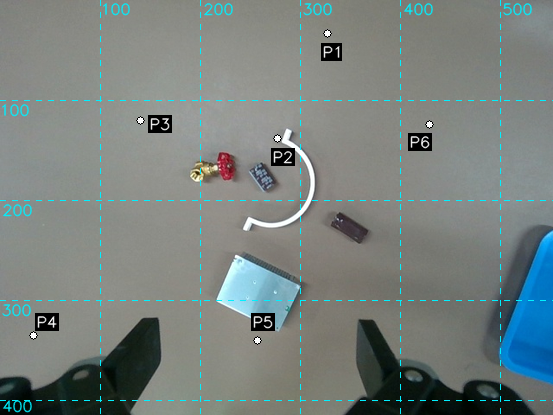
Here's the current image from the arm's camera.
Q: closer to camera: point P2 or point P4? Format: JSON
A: {"answer": "point P2"}
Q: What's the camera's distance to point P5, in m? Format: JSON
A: {"answer_m": 0.662}
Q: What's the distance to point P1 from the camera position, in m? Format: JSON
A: {"answer_m": 0.584}
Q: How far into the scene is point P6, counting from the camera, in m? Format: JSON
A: {"answer_m": 0.580}
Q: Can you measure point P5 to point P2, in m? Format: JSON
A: {"answer_m": 0.393}
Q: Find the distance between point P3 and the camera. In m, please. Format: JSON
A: {"answer_m": 0.642}
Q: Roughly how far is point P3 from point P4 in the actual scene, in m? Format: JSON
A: {"answer_m": 0.524}
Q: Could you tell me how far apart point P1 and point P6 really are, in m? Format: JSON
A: {"answer_m": 0.241}
